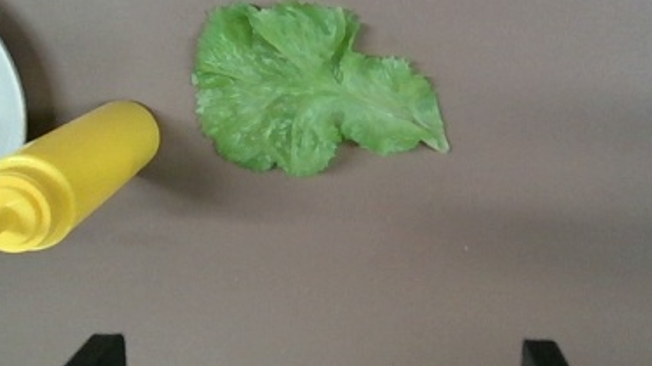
Q: Between the yellow squeeze bottle at [39, 192] and the green lettuce leaf, which would min() with key set to pixel x return, the green lettuce leaf or the yellow squeeze bottle at [39, 192]?
A: the yellow squeeze bottle
Q: With left and right reversed by mistake, which of the green lettuce leaf or the yellow squeeze bottle at [39, 192] would be picked as 'the one on the right'?
A: the yellow squeeze bottle
Q: If this photo were rotated 180 degrees, which would then sit nearer the bottom edge, the yellow squeeze bottle at [39, 192] or the green lettuce leaf?
A: the green lettuce leaf
